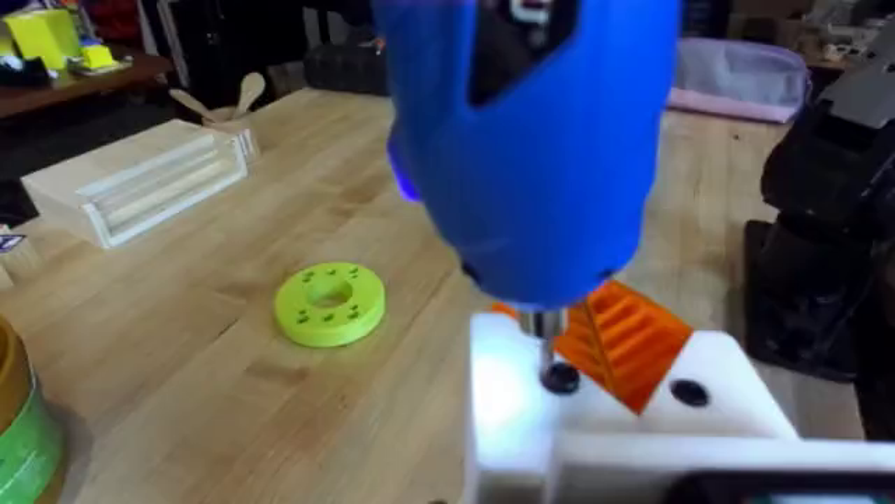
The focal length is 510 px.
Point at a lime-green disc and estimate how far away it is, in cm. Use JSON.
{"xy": [330, 296], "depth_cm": 43.1}
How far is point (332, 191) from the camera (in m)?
0.594
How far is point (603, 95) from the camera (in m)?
0.063
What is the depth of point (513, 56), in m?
0.061
